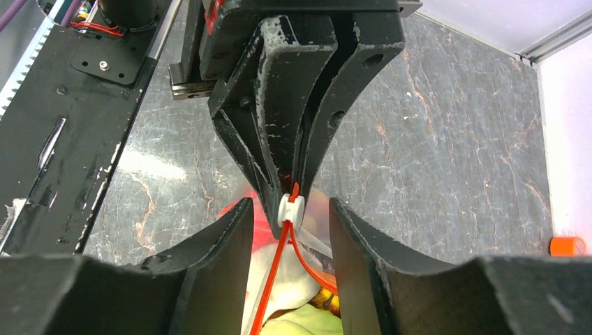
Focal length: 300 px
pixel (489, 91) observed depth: 579 mm
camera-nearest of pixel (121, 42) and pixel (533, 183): pixel (121, 42)
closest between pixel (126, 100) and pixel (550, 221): pixel (126, 100)
